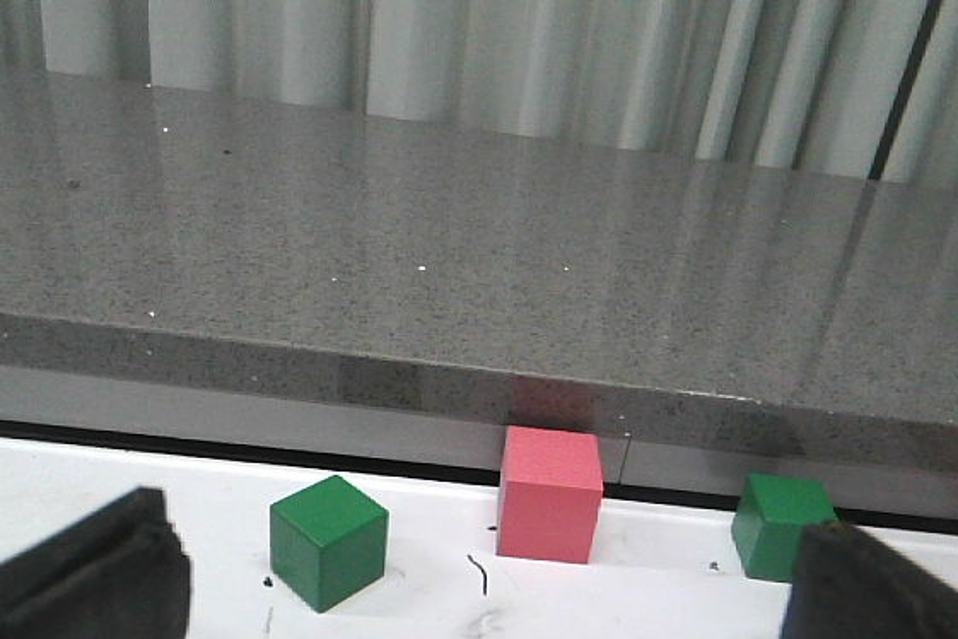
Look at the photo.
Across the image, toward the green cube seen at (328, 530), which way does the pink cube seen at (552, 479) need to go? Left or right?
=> left
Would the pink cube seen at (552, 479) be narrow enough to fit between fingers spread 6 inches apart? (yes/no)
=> yes
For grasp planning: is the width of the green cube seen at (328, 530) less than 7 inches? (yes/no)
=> yes
